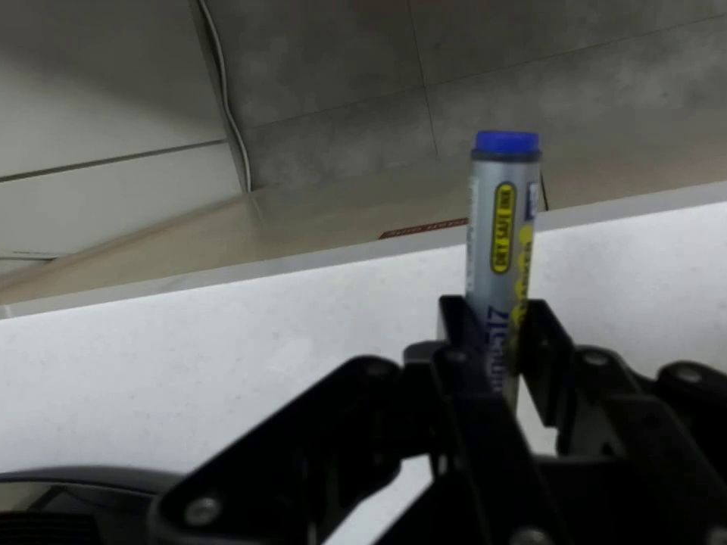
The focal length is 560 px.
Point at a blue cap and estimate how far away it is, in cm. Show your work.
Pixel: (495, 141)
Edges: (475, 142), (538, 142)
Size in the image = 538 − 475 = 63 px
Physical size ≈ 1.6 cm
Depth = focal length × physical size / size in the image = 560 × 1.6 / 63 = 14.2 cm
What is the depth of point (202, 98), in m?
1.082
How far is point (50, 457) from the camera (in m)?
0.385
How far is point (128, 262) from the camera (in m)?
0.543
